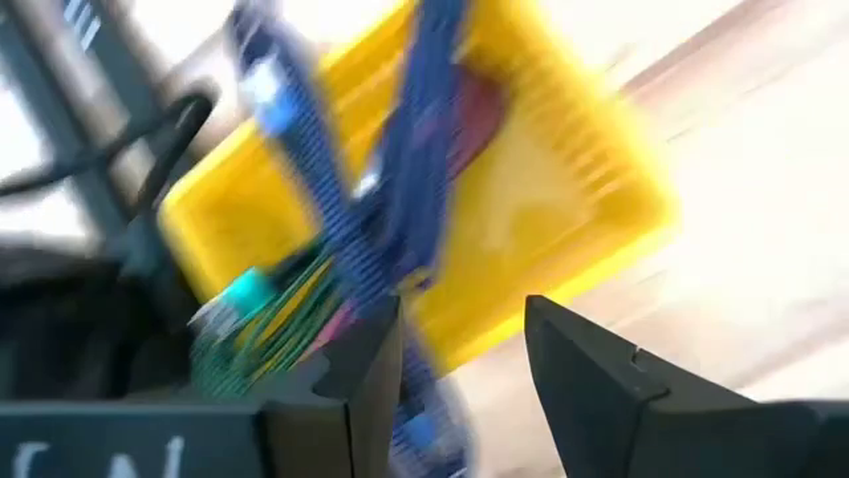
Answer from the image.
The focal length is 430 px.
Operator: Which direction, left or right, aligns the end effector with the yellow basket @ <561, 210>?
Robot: Right
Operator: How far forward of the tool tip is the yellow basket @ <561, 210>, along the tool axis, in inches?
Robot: Approximately 3.5 inches
